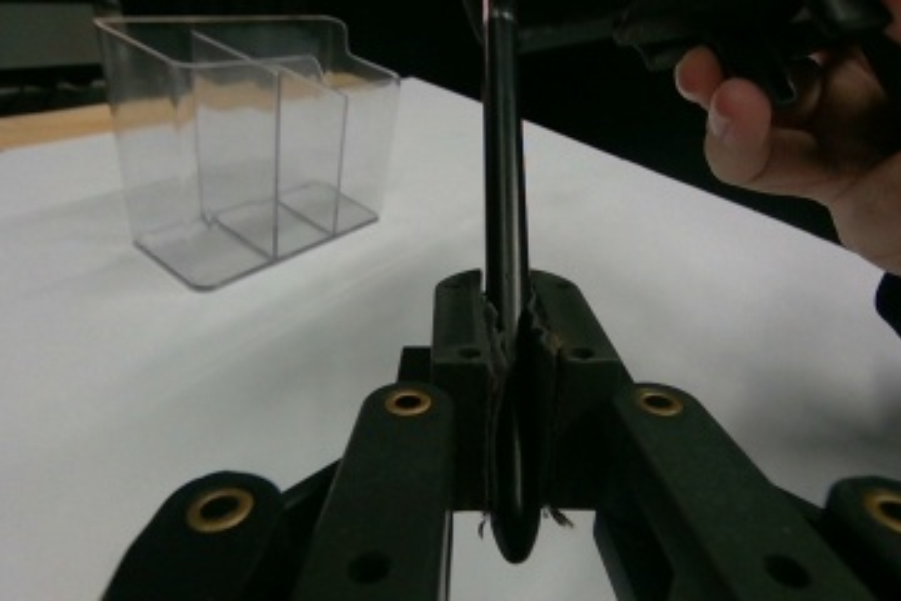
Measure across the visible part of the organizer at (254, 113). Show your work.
True size ~ 12.9 cm
Edges: (118, 154), (386, 154)
Apparent size = 386 - 118 = 268 px
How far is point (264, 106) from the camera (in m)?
0.222
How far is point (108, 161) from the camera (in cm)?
32.3
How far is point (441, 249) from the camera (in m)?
0.319
